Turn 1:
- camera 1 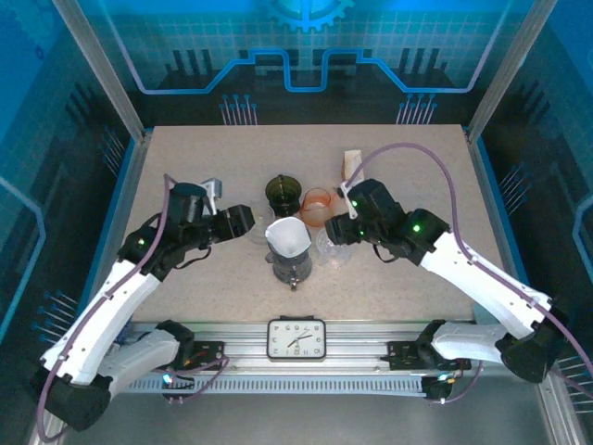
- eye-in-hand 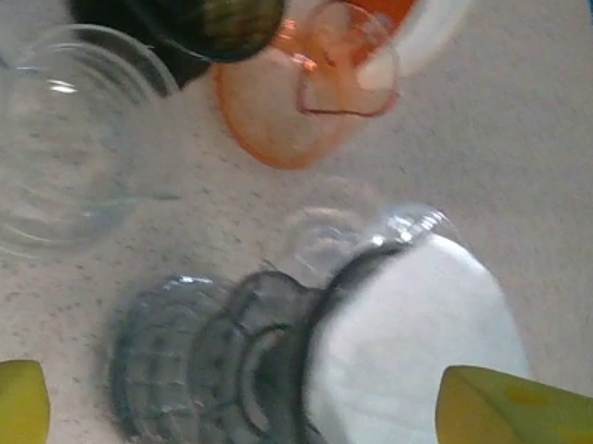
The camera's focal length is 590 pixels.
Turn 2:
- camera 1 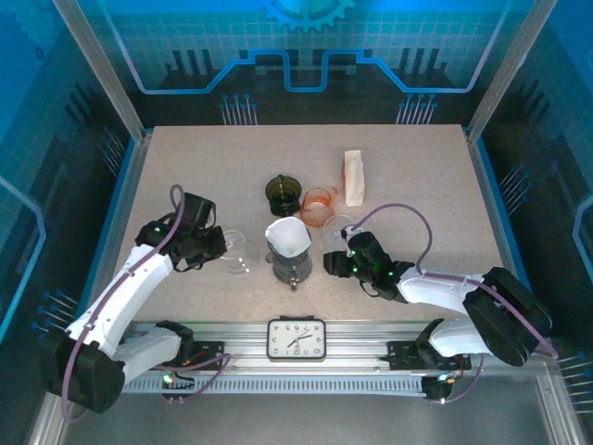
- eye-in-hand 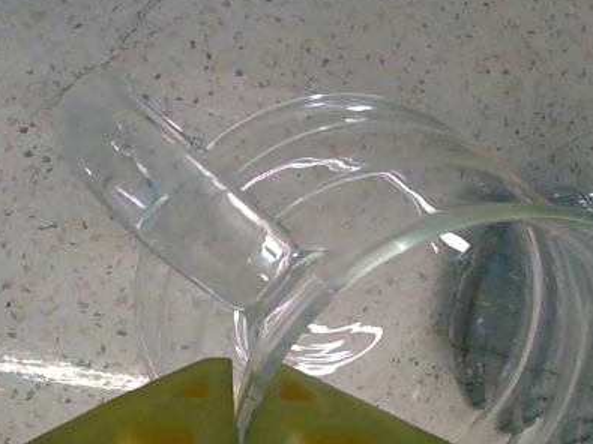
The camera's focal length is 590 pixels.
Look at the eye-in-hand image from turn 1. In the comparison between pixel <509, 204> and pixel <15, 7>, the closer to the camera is pixel <15, 7>.
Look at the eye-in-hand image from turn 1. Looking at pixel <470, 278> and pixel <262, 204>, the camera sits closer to pixel <470, 278>.
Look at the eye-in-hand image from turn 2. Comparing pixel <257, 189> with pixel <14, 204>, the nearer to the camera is pixel <14, 204>.
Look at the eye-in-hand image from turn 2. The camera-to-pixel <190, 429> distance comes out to 71 mm.
